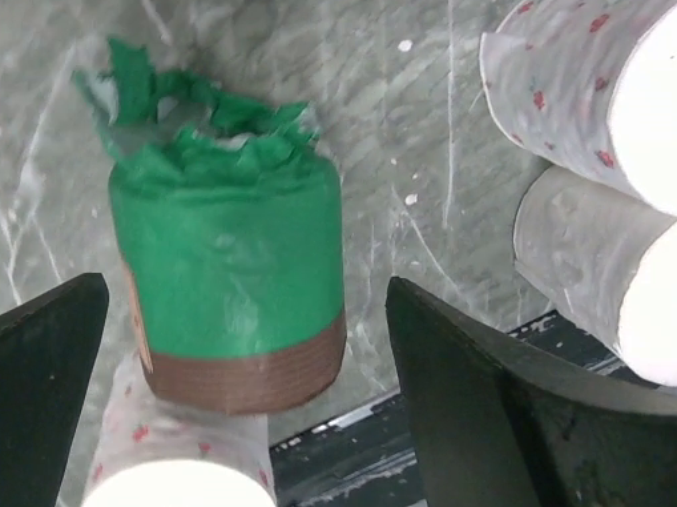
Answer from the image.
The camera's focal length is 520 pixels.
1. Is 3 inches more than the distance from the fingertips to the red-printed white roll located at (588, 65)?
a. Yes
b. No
b
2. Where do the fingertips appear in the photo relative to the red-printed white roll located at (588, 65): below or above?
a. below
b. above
a
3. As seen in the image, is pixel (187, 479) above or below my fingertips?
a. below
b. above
a
